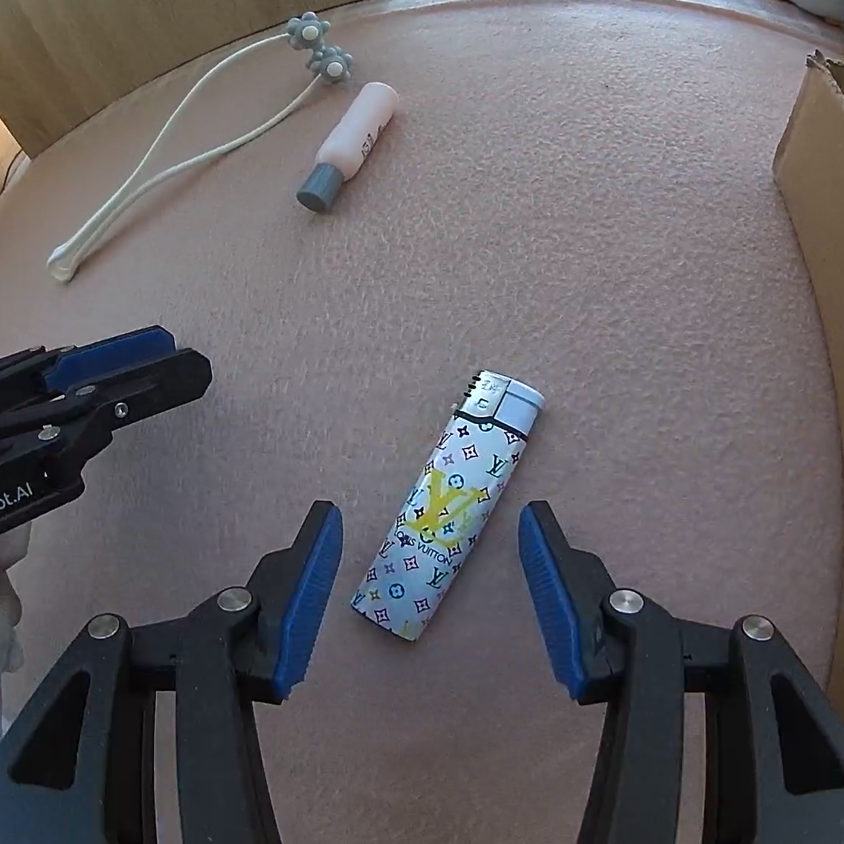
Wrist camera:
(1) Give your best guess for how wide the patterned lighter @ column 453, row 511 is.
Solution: 23 mm.
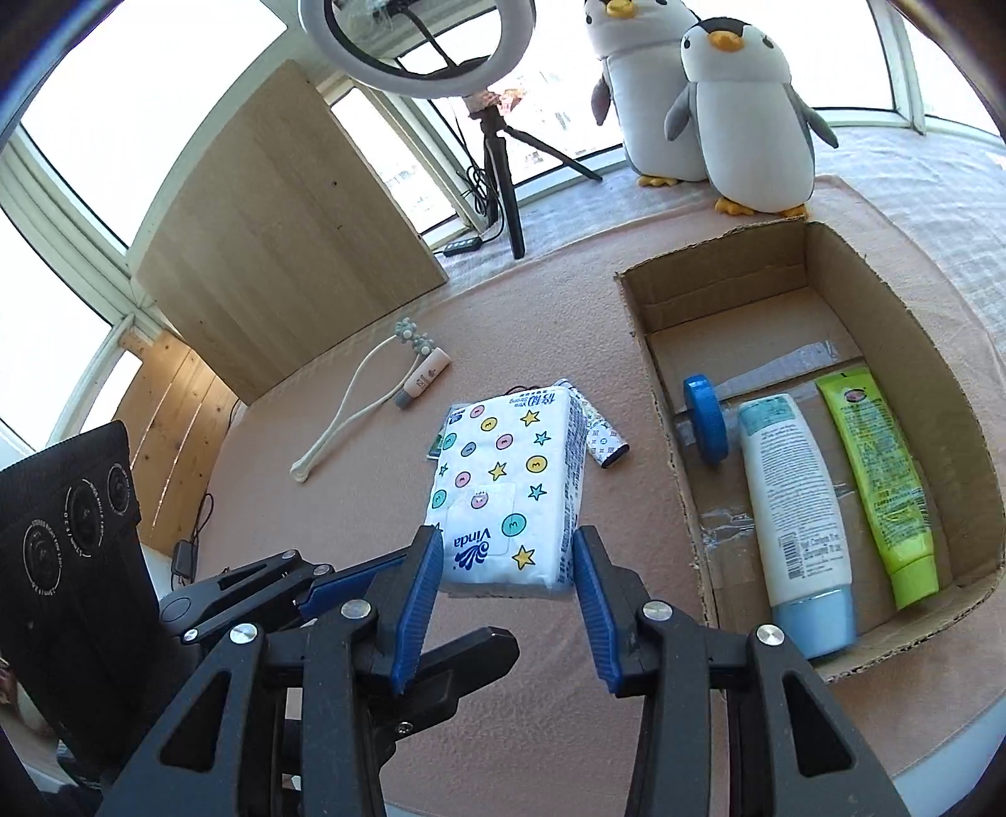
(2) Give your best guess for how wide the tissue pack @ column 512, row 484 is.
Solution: 53 mm.
